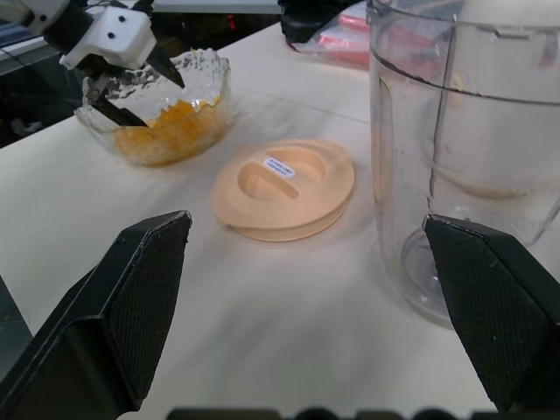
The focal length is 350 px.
How far away from the viewer does the spot at pixel (346, 276) sit? [cm] 24.6
Depth estimate for the spot at pixel (328, 161), please. [cm] 32.6
Tell me how far into the scene the spot at pixel (490, 248) sits, measured from the camera. [cm] 7.2
Check: the spot at pixel (491, 276) nearer than 5 cm to camera? no
Does the spot at pixel (306, 209) fall at a range of less than 13 cm from the camera? no
